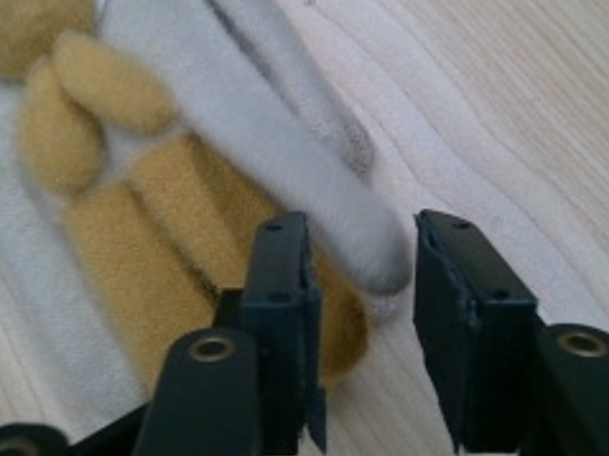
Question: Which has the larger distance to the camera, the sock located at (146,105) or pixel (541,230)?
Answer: Pixel (541,230)

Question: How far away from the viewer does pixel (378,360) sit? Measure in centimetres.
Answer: Approx. 14 centimetres

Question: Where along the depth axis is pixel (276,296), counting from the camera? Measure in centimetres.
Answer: Approx. 7 centimetres

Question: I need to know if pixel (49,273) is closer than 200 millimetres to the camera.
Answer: Yep

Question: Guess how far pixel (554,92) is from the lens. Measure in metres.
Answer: Approx. 0.17 metres

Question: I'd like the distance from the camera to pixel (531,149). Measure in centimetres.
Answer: Approx. 16 centimetres

